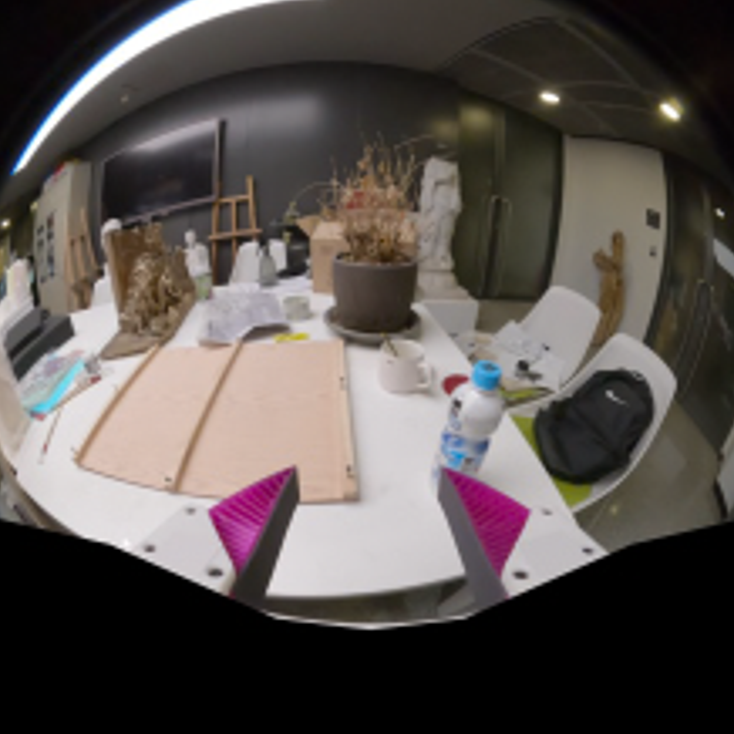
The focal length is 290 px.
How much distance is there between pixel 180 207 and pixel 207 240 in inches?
18.54

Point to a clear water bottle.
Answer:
[476,419]

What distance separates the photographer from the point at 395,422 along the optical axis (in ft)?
1.667

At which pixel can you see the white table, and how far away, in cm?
(365, 499), 37.1 cm

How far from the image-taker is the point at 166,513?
306 millimetres

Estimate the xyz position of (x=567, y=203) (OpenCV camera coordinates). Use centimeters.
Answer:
(273.0, -222.3, 281.0)

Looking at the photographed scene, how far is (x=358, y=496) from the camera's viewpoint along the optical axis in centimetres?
37.6

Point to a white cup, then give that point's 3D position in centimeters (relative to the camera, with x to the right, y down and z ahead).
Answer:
[402, 365], at (6.6, -0.3, 54.8)

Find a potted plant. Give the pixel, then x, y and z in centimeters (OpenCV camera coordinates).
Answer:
(375, 284), at (1.9, -19.4, 67.3)

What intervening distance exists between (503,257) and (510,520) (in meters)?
3.816

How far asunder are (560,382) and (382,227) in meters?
1.006

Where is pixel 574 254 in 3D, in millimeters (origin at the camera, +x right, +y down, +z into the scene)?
(2773, -1504, 2986)

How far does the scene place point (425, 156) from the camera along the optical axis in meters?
2.313

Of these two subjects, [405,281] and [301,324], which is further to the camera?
[301,324]

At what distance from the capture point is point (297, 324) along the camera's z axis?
0.849m

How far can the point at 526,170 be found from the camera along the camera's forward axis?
2.594 meters

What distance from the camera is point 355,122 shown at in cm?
199.4

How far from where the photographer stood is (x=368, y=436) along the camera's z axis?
479 millimetres

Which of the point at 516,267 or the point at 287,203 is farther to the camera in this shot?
the point at 516,267

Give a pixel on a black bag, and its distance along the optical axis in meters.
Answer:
(597, 429), 0.664 meters

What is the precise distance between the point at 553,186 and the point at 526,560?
14.396 ft

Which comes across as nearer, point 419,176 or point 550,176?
point 419,176
